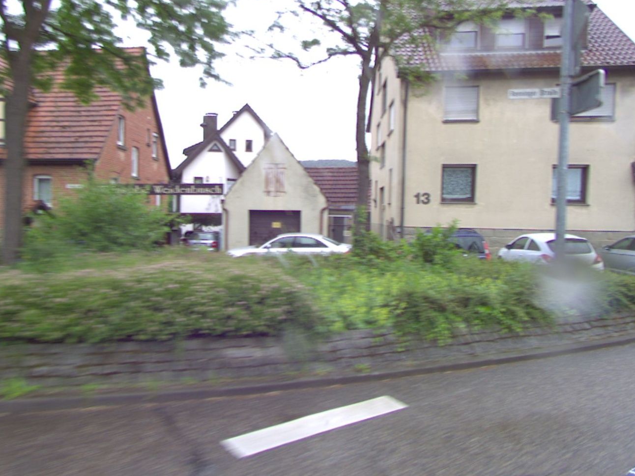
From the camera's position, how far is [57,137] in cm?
1919

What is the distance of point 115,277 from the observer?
4.26m

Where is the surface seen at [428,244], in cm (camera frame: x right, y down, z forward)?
(177, 10, 827)

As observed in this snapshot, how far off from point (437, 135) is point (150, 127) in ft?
48.6

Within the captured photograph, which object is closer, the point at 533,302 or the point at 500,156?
the point at 533,302

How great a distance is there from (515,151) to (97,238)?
14.9 metres

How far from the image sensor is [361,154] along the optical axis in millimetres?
8909

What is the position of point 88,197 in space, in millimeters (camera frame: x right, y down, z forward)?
(-4791, -812, 9694)

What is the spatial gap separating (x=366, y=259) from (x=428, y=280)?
190cm

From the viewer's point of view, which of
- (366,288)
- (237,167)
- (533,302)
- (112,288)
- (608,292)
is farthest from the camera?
(237,167)

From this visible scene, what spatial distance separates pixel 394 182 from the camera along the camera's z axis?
1989 cm

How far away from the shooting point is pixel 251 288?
4704 millimetres

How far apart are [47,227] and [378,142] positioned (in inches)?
787

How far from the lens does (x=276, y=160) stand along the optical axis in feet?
61.1

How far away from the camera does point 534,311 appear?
6402mm

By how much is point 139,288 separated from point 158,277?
233mm

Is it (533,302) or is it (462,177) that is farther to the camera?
(462,177)

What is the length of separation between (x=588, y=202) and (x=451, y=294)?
14.7 metres

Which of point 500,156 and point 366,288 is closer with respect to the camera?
point 366,288

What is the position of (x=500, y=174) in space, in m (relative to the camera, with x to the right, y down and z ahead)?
(6.47, -2.22, 18.50)

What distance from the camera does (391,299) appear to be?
5.65 meters

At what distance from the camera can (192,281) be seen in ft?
14.6

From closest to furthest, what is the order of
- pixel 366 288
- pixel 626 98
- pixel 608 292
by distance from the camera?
1. pixel 366 288
2. pixel 608 292
3. pixel 626 98
